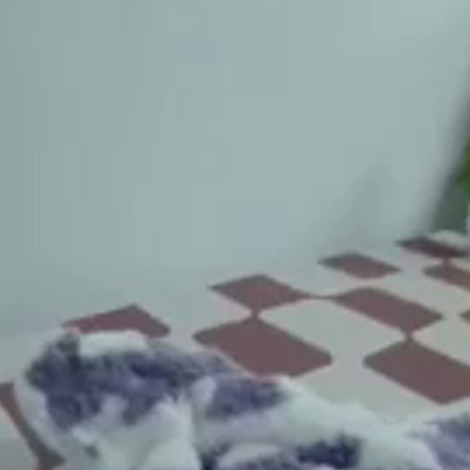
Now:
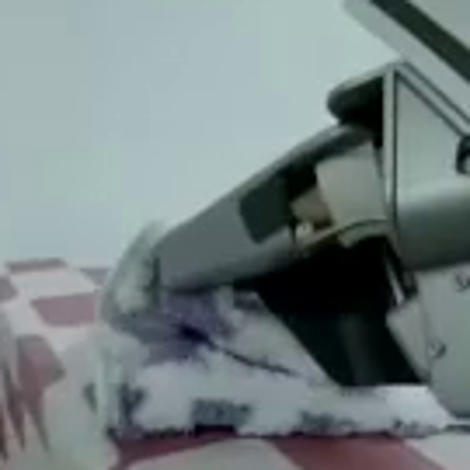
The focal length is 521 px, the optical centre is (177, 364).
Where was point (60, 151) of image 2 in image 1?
out of view
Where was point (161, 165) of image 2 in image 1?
[111, 164]
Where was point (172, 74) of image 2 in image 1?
[120, 15]
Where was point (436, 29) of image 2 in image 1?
moved
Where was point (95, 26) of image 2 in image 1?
out of view
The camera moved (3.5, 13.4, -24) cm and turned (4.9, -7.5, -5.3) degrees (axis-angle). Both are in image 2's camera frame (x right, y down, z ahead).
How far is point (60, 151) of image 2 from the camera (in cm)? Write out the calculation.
Same point in image 1: out of view, so can't triangulate
Depth by eye ≈ 60.6 cm
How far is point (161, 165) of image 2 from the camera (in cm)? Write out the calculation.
Same point in image 1: (111, 164)
Lens distortion: too large to triangulate
Depth by eye ≈ 67.0 cm
